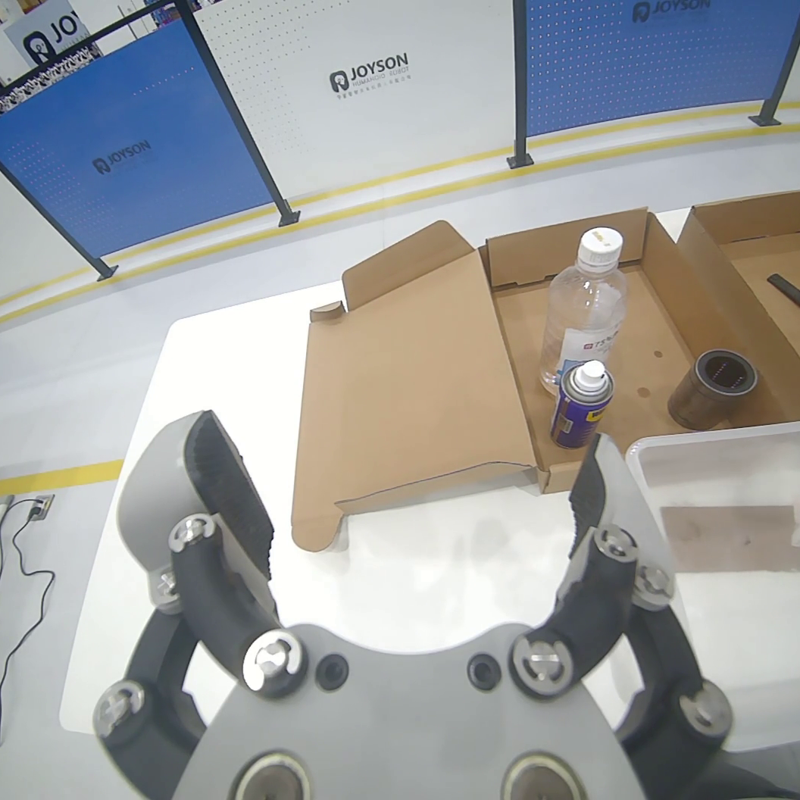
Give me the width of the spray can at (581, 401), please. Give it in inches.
1.5
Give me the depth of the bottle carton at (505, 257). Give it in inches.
18.8
